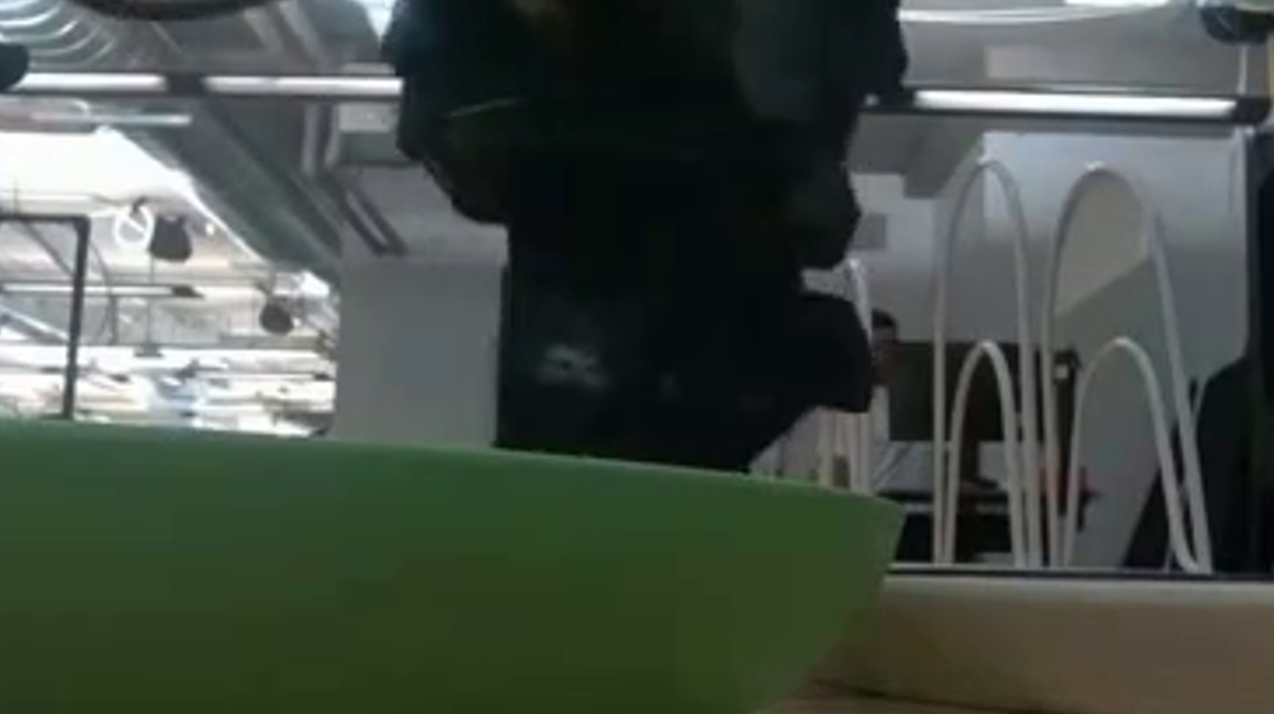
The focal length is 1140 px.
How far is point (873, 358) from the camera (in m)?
0.308
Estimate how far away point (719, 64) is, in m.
0.191
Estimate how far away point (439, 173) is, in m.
0.295
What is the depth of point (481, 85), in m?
0.269
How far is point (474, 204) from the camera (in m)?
0.309
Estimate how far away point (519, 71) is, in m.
0.266
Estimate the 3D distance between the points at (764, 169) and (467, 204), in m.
0.089
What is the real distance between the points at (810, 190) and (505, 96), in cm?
7.4
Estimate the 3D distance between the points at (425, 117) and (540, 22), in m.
0.083
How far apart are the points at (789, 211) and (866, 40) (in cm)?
4.1
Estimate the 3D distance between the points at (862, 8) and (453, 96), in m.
0.096
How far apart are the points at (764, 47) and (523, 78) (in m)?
0.058
